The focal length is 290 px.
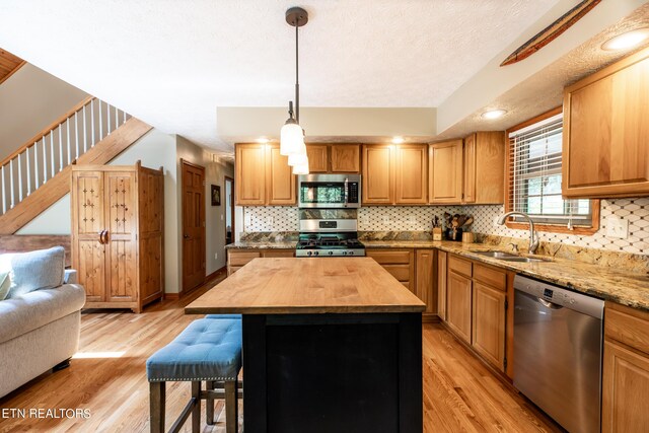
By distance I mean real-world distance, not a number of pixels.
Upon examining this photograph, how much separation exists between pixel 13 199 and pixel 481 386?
5.95m

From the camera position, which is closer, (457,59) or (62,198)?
(457,59)

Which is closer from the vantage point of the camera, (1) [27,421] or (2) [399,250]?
(1) [27,421]

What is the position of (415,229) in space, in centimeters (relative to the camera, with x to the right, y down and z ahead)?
(129, 19, 405)

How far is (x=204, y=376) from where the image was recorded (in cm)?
130

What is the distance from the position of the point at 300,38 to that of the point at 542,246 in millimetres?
2718

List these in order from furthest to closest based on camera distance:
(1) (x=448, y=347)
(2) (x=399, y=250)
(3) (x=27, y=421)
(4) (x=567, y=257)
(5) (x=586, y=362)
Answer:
1. (2) (x=399, y=250)
2. (1) (x=448, y=347)
3. (4) (x=567, y=257)
4. (3) (x=27, y=421)
5. (5) (x=586, y=362)

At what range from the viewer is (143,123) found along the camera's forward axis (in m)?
4.21

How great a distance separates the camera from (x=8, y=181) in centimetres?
393

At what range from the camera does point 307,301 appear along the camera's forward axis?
1.21 m

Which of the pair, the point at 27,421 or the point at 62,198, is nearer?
the point at 27,421

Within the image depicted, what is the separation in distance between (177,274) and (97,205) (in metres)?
1.42

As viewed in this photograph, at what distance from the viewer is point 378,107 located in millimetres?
3443

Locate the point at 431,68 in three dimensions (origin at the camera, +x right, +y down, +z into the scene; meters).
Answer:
(0.93, -1.29, 2.50)

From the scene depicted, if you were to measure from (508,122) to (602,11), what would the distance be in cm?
152

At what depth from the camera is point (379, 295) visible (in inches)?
50.9

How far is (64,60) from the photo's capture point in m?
2.31

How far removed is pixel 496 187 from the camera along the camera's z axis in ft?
10.3

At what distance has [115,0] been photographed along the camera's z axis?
5.56 feet

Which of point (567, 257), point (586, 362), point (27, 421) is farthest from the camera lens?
point (567, 257)

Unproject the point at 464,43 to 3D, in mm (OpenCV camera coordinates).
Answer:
(1044, -1288, 2123)

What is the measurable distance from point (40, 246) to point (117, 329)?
1.92 m

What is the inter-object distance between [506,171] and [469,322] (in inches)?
66.0
